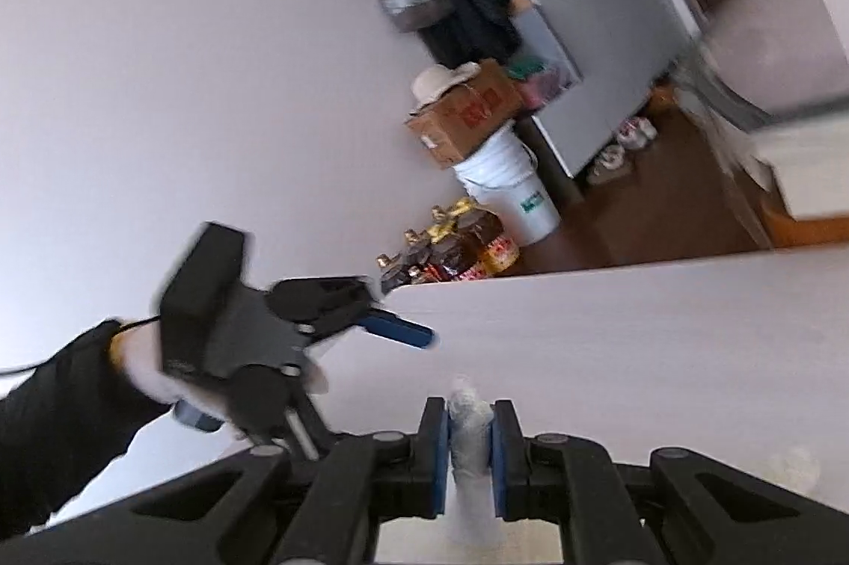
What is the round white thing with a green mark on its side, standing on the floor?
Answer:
It is a white bucket.
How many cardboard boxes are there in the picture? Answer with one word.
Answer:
One
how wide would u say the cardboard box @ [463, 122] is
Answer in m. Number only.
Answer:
0.24
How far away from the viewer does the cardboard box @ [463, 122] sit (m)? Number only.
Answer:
2.09
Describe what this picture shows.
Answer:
A black gripper with blue pads holds a whitish object over a pale surface, while a hand in a dark sleeve works another gripper on the left and bottles, a bucket, a box and shoes sit in the room behind.
